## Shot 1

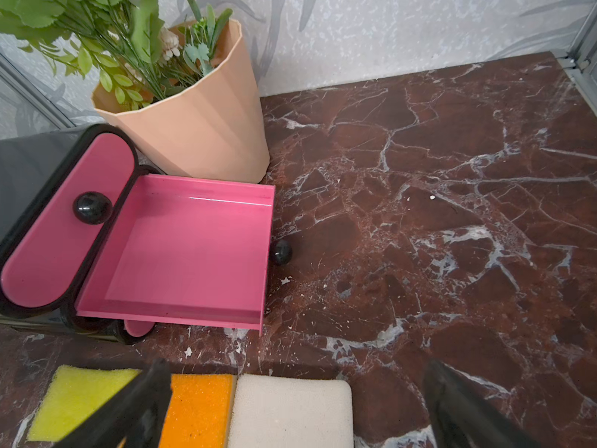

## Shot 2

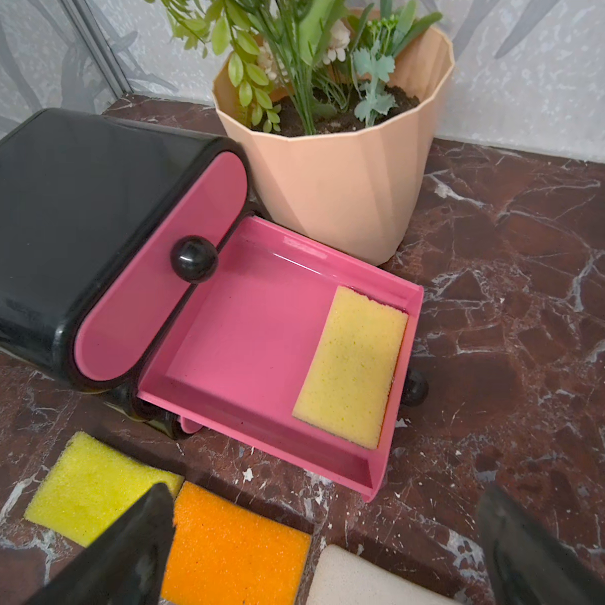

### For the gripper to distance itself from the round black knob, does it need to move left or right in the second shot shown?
Right.

